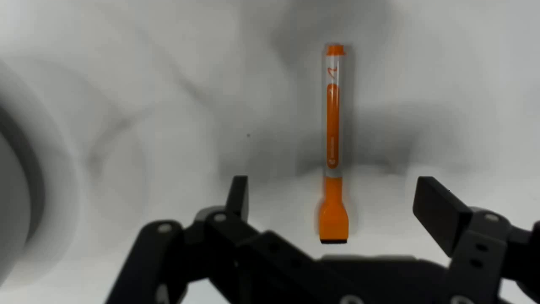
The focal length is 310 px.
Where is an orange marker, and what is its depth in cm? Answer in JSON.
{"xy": [332, 216], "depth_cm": 19.7}
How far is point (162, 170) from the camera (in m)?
0.205
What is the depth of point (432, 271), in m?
0.090
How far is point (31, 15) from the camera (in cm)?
17.6
